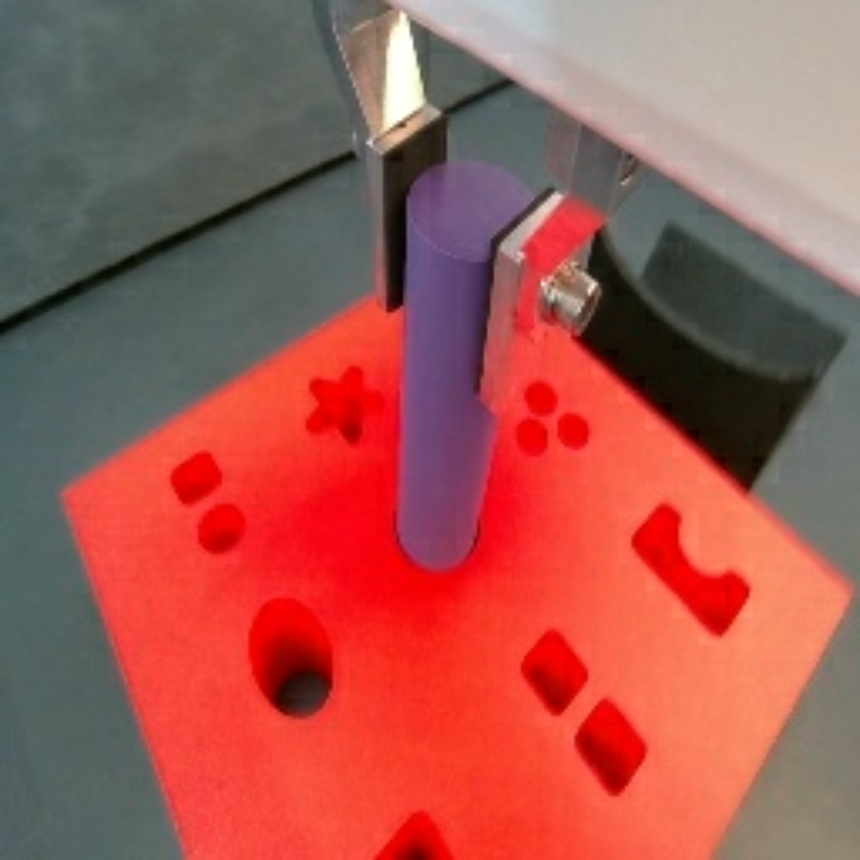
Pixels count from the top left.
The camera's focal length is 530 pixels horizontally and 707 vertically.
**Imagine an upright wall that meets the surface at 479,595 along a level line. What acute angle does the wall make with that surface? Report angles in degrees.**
85

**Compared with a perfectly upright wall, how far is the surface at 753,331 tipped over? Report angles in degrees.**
36

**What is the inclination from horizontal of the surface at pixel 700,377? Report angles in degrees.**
90

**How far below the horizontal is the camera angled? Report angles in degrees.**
48

